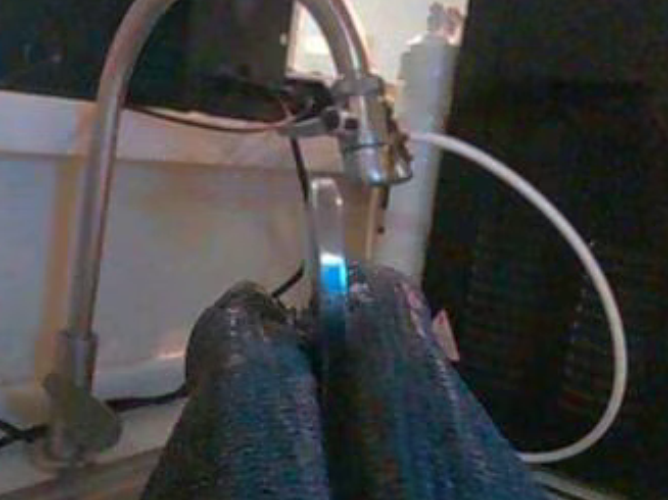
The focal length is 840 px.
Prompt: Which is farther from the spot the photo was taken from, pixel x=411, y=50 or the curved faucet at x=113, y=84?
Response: Pixel x=411, y=50

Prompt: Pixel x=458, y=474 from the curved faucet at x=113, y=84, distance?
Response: 46.2 centimetres

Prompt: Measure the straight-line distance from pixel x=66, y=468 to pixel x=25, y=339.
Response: 9.2 centimetres

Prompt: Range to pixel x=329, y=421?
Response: 7.6 centimetres

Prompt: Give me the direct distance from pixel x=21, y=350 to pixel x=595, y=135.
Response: 43.7 centimetres

